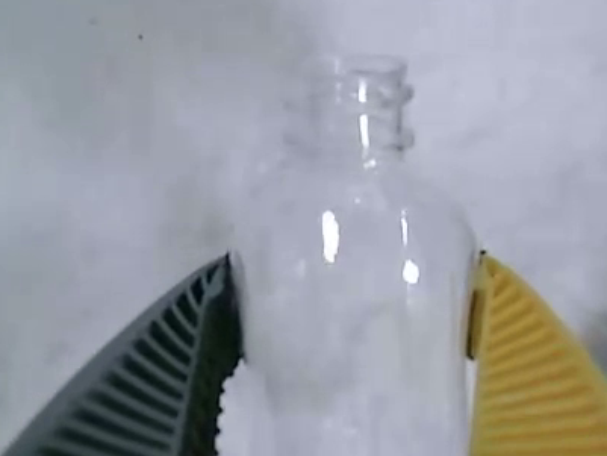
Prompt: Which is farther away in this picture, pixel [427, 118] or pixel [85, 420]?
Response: pixel [427, 118]

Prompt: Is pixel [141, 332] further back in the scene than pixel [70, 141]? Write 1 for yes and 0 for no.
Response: 0

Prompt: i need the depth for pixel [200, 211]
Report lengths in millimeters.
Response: 177

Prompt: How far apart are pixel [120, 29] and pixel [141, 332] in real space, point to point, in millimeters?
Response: 91

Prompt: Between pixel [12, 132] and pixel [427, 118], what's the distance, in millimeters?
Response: 105

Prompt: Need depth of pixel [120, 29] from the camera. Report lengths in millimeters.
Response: 170

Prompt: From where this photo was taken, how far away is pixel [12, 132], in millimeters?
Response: 173

